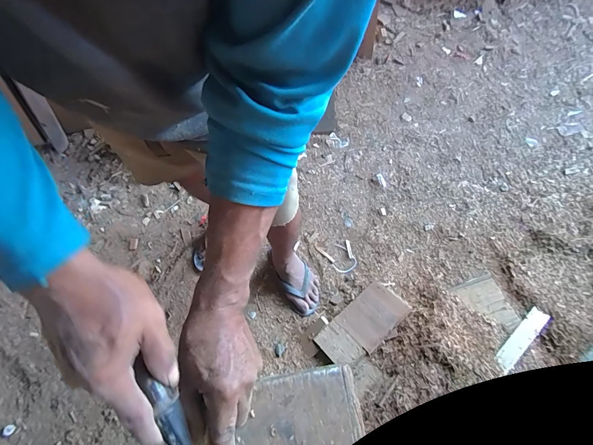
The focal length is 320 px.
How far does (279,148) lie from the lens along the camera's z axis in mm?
278

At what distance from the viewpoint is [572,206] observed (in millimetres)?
1118

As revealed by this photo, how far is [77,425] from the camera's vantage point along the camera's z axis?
921mm

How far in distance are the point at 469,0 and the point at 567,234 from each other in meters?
1.18

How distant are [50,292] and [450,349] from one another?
898 millimetres

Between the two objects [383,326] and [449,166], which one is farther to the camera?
[449,166]

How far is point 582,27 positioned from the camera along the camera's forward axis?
57.01 inches

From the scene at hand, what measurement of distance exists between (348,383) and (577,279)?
1.05 metres

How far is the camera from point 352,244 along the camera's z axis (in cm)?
111.2

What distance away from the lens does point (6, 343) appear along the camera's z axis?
1.03 meters

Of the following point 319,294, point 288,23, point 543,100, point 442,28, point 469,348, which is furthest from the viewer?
point 442,28

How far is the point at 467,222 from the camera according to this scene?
1115 millimetres

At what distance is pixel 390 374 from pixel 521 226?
684mm

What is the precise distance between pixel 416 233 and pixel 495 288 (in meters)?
0.28

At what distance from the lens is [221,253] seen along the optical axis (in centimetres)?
31.1

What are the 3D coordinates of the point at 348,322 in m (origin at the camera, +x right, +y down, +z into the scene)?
(0.157, 0.304, 0.977)

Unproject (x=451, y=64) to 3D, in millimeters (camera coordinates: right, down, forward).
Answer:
(657, -673, 1364)

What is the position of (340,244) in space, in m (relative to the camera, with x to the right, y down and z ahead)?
(0.154, 0.076, 1.118)

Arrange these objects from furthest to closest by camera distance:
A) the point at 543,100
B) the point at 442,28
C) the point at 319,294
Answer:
the point at 442,28 > the point at 543,100 > the point at 319,294

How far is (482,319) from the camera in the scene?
94.8cm

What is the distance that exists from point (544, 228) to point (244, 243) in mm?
1168

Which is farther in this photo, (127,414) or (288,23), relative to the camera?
(127,414)

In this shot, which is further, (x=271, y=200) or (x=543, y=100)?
(x=543, y=100)
